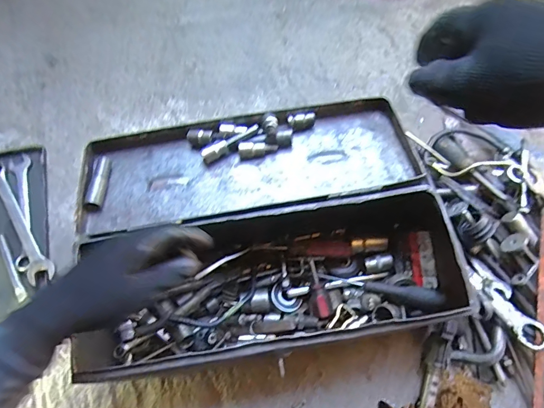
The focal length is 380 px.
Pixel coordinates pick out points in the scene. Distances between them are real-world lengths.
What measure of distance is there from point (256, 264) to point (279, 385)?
0.553ft

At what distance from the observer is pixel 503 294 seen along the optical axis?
501 mm

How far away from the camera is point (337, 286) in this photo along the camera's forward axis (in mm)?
541

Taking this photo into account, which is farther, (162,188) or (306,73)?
(306,73)

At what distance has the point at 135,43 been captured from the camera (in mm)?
743

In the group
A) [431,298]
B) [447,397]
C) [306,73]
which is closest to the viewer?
[431,298]

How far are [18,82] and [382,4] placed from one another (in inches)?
28.70

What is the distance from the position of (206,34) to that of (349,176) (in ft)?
1.470

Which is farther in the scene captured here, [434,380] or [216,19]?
[216,19]

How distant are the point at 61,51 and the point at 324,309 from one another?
706 mm

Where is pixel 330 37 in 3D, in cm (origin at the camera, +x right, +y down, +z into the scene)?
(11.5, -33.0, 75.4)

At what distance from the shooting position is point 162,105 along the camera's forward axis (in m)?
0.701

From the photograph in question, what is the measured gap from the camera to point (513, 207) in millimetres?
529

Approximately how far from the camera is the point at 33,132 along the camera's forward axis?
69.7 cm

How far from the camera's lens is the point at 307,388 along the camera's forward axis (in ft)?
1.703

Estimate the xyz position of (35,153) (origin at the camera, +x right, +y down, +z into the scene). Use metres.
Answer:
(-0.415, -0.088, 0.667)

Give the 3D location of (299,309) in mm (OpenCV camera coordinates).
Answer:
(38, 148, 531)

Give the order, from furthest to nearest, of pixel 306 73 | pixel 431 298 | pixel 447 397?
pixel 306 73
pixel 447 397
pixel 431 298

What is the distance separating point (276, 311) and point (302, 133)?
26.0 cm

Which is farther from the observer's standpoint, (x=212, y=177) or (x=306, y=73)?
(x=306, y=73)

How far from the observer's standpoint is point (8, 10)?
778 millimetres

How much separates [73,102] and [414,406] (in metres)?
0.753

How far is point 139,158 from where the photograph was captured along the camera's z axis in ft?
1.811
